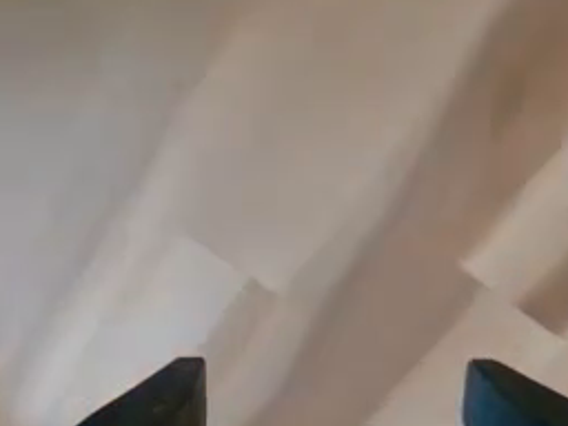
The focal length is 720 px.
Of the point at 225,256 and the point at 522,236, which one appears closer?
the point at 522,236

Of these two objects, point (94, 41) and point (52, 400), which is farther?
point (52, 400)

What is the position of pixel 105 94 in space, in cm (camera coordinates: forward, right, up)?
(25.1, -6.2, 4.0)

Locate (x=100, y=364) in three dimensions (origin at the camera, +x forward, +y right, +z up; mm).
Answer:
(287, -74, -62)

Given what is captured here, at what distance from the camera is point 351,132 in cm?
24.1

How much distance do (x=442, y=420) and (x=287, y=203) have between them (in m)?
0.102

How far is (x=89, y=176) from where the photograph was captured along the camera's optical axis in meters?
0.262

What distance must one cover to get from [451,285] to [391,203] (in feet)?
0.120

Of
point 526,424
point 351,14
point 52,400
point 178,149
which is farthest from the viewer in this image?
point 52,400

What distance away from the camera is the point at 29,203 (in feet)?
0.883

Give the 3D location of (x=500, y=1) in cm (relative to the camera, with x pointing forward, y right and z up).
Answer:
(22.2, 6.5, 6.3)

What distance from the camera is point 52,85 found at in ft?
0.831

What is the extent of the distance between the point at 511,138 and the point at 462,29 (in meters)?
0.038

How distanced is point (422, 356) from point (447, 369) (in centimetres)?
1.1

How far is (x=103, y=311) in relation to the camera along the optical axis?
0.914 ft

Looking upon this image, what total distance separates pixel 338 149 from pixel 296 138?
15 millimetres

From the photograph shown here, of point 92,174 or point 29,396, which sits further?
point 29,396

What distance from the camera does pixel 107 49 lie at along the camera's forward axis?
24.7cm

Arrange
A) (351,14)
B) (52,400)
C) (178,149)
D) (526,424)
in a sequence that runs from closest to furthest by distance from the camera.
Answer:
(526,424) < (351,14) < (178,149) < (52,400)

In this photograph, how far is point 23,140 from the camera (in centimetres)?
26.2

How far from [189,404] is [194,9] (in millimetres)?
175

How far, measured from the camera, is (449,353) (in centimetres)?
26.0

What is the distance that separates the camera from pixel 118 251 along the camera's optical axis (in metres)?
0.269
